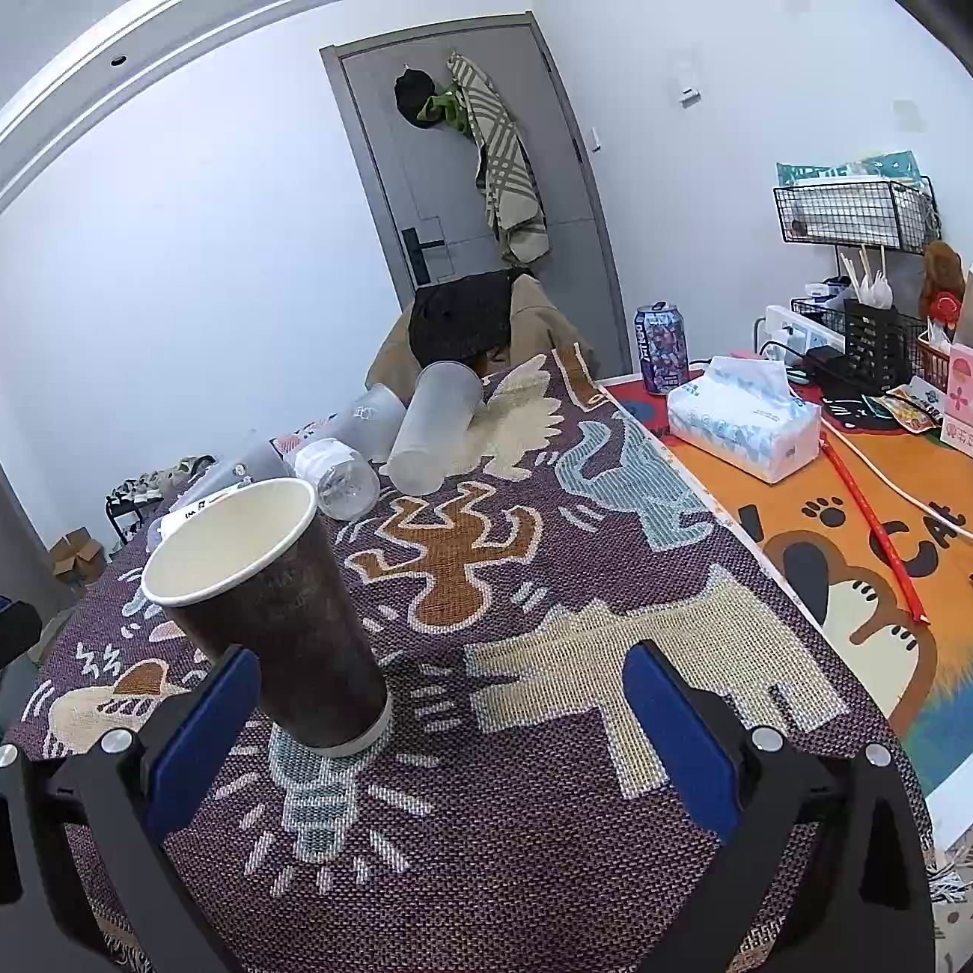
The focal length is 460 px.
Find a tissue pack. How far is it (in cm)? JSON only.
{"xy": [740, 410], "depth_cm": 33.4}
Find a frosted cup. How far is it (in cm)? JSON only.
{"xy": [449, 390], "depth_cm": 53.2}
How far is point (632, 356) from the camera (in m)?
1.793
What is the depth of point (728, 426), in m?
0.343
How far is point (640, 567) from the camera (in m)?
0.289
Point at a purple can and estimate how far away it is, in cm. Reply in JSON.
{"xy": [657, 322], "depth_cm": 47.9}
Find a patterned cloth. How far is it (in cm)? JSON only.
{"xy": [504, 174], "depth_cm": 131.4}
